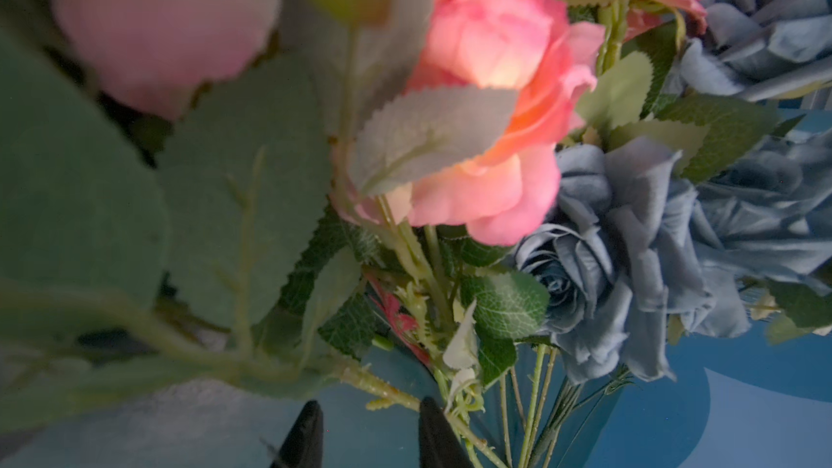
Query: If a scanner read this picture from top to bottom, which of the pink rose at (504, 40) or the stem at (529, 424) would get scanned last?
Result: the stem
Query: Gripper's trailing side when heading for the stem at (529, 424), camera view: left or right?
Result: left
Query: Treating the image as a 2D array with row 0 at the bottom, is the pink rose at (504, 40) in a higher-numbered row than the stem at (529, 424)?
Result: yes
